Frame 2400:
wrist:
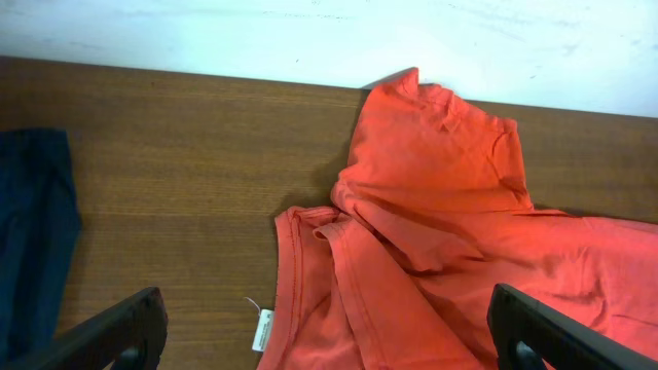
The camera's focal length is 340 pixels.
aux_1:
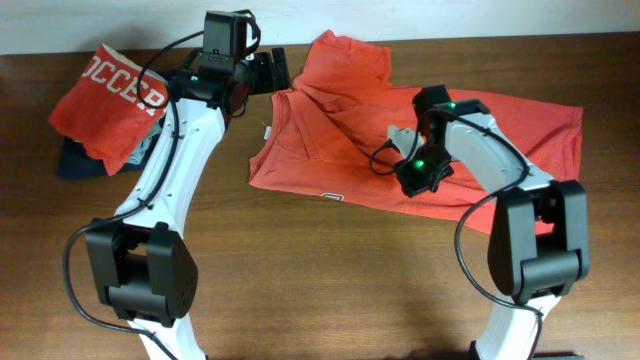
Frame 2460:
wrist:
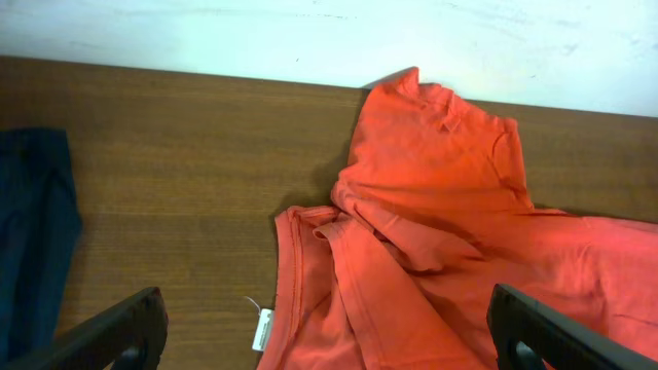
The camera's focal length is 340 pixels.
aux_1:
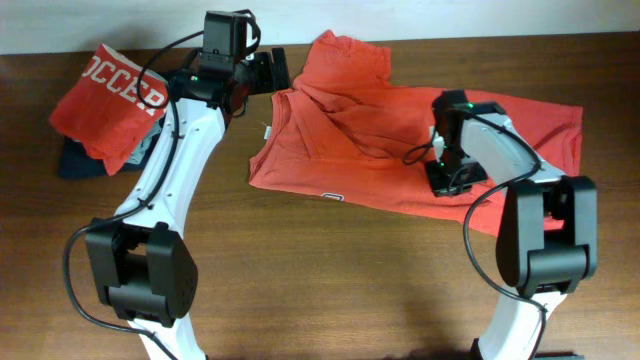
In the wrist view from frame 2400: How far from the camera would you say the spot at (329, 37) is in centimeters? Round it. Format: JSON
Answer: {"estimate_cm": 30}
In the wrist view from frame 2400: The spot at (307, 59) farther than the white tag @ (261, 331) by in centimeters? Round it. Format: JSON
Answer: {"estimate_cm": 5}
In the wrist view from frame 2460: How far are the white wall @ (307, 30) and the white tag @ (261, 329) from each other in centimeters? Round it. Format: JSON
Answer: {"estimate_cm": 26}
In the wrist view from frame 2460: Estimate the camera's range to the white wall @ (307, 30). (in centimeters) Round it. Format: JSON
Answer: {"estimate_cm": 29}
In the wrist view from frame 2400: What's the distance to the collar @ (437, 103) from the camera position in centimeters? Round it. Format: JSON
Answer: {"estimate_cm": 37}
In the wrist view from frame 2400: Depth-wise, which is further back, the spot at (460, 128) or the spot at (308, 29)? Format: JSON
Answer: {"estimate": "spot at (460, 128)"}
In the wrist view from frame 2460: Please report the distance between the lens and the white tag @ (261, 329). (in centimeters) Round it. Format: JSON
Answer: {"estimate_cm": 27}
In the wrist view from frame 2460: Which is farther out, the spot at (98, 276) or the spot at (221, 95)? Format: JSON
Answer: {"estimate": "spot at (221, 95)"}
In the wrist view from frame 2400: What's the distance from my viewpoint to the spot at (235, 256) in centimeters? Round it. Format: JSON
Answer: {"estimate_cm": 29}
